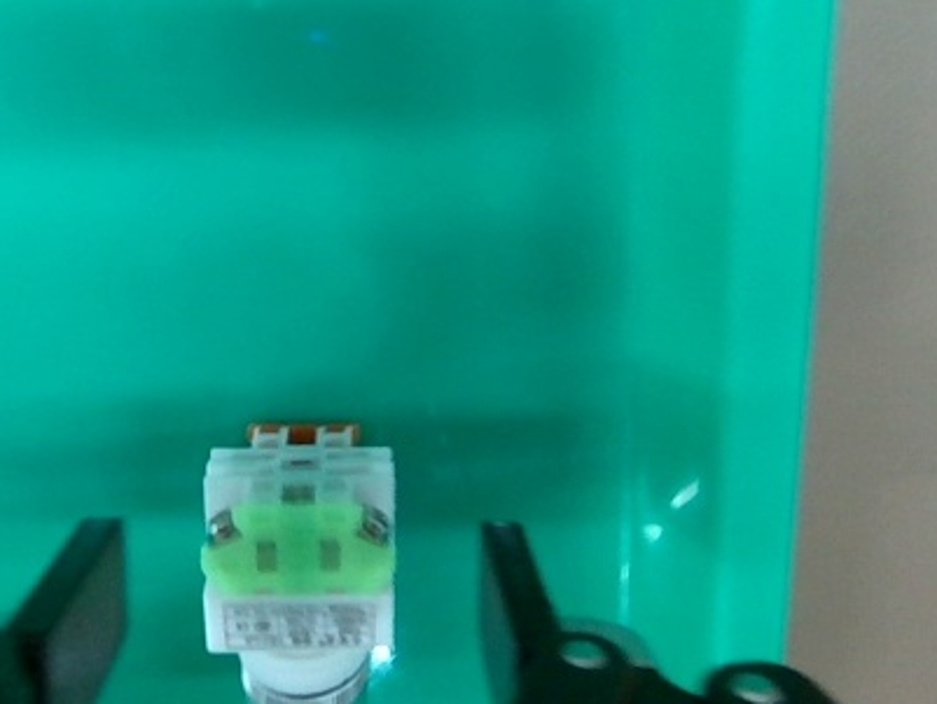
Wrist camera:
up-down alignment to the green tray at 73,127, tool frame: Up by 8 centimetres.
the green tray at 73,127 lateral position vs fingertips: Left by 4 centimetres.
